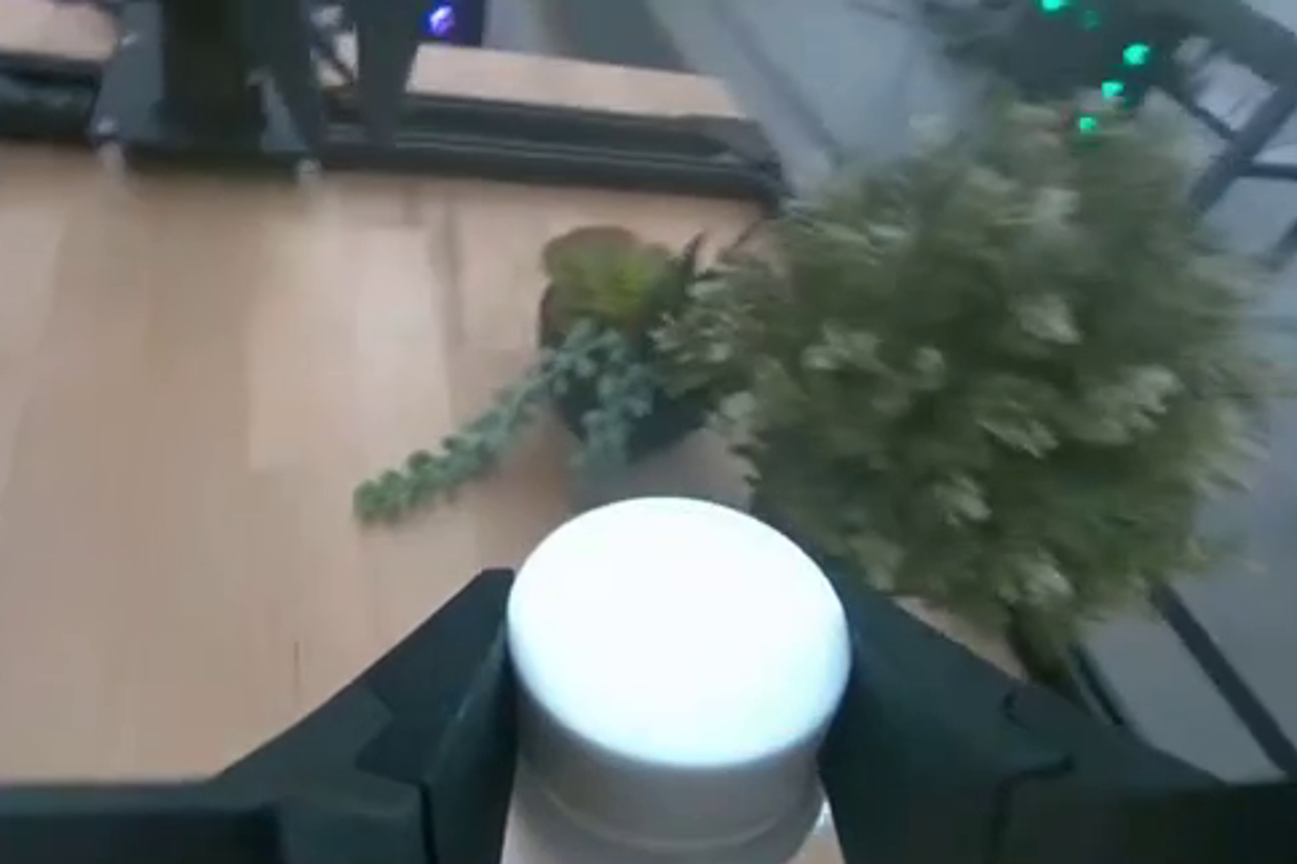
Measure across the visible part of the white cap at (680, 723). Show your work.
Real span ≈ 3.8 cm
Edge pixels: (680, 498), (680, 849)
Span in the image = 849 - 498 = 351 px
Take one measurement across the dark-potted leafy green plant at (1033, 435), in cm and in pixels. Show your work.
Real span ≈ 14.5 cm
Edge pixels: (867, 176), (1138, 597)
Span in the image = √((1138 - 867)² + (597 - 176)²) = 501 px
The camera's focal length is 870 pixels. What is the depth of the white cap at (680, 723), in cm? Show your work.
Depth = focal length · real span / span in the image = 870 · 3.8 / 351 = 9.4 cm
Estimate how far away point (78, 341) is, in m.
0.403
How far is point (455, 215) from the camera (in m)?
0.532
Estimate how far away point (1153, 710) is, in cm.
151.0
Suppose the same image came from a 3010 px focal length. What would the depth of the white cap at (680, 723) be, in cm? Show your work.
Depth = focal length · real span / span in the image = 3010 · 3.8 / 351 = 32.6 cm
